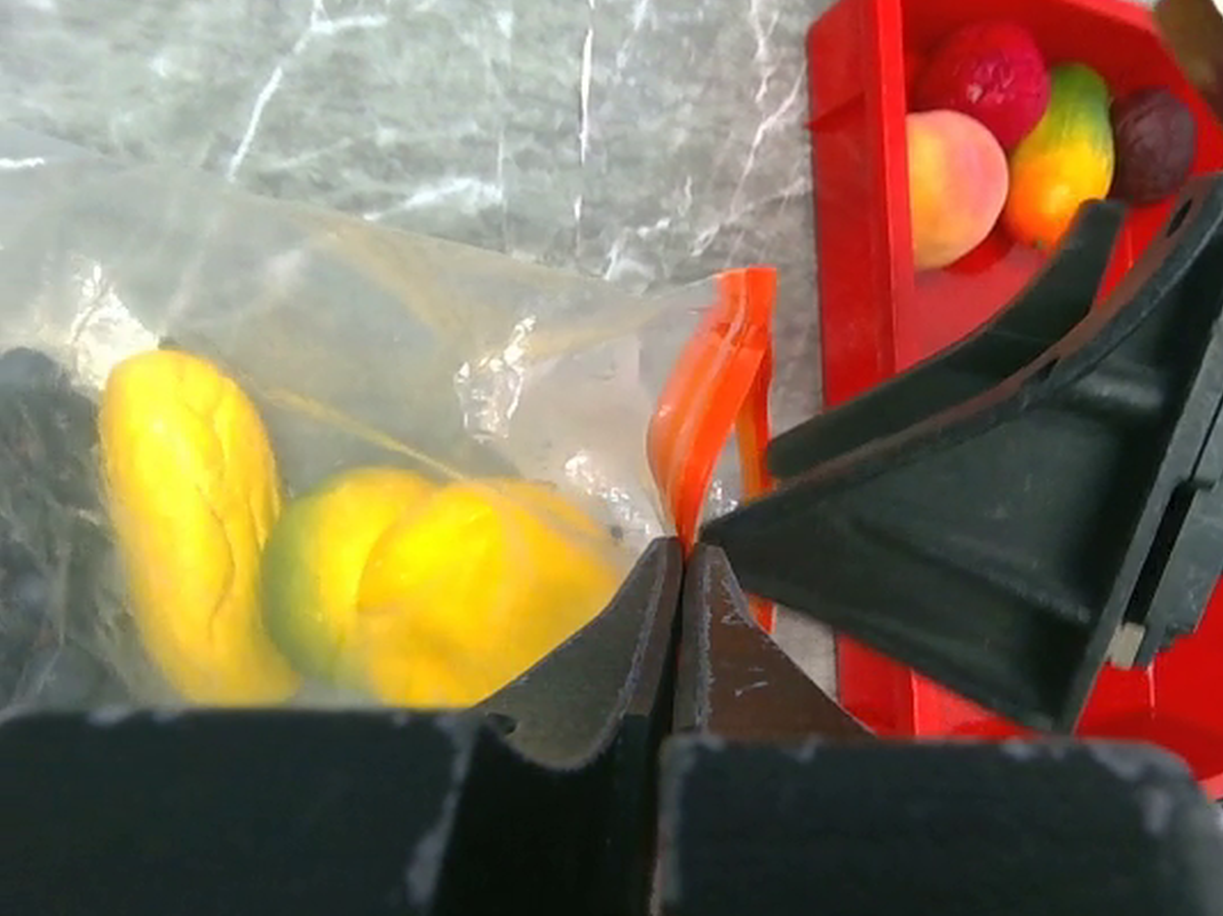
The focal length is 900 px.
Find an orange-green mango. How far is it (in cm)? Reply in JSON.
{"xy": [1063, 143], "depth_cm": 47.5}
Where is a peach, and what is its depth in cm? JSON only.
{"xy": [956, 182], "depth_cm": 41.1}
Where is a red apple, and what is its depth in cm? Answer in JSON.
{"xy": [995, 74], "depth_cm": 44.3}
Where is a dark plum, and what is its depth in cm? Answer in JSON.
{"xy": [1150, 131], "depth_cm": 51.2}
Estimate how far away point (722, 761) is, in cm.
3.2
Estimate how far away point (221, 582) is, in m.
0.272
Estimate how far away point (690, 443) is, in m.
0.138
